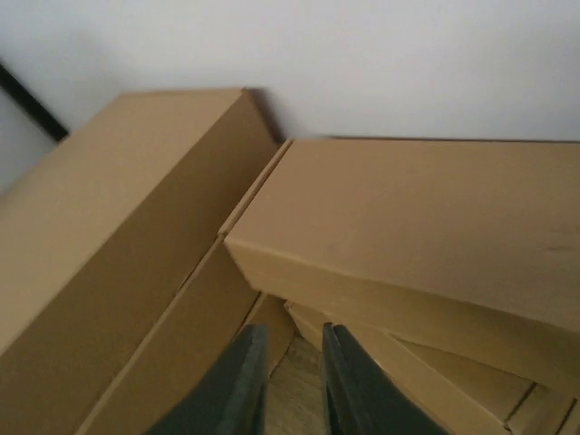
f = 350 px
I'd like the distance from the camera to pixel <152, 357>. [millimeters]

approx. 216 millimeters

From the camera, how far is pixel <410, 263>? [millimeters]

approx. 154 millimeters

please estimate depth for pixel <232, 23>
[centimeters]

approx. 23.7 centimeters

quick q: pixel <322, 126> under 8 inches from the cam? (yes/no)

no

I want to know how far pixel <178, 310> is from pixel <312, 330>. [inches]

approx. 4.1 inches

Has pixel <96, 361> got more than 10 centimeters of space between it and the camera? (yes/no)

yes

